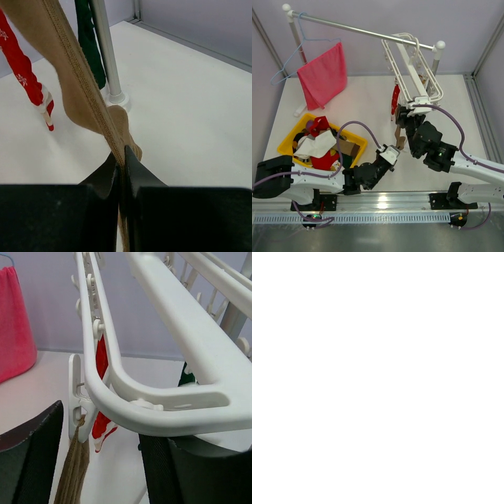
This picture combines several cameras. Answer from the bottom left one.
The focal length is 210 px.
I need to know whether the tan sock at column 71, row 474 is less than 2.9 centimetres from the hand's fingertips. no
